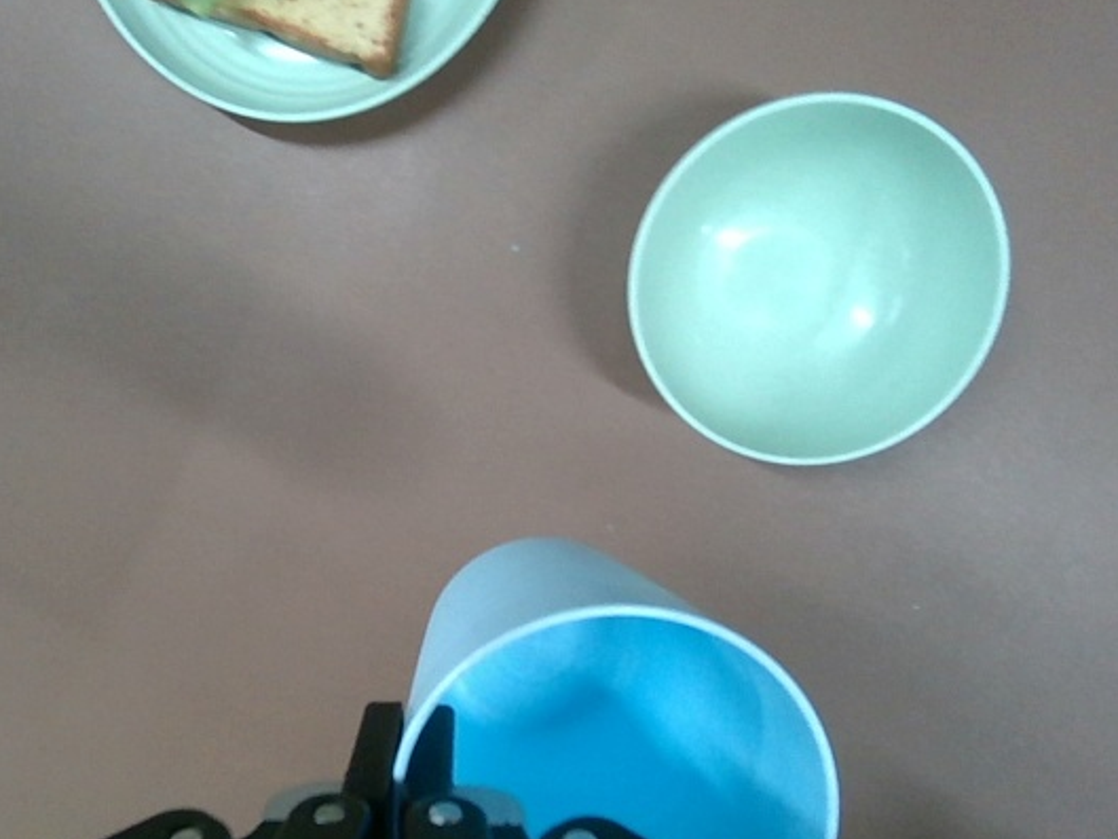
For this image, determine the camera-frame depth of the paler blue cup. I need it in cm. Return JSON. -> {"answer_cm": 22}
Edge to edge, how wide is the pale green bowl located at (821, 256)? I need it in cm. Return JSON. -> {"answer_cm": 13}
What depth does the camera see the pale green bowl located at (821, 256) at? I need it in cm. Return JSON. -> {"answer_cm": 34}
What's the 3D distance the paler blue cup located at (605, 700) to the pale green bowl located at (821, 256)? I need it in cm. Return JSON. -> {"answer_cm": 22}
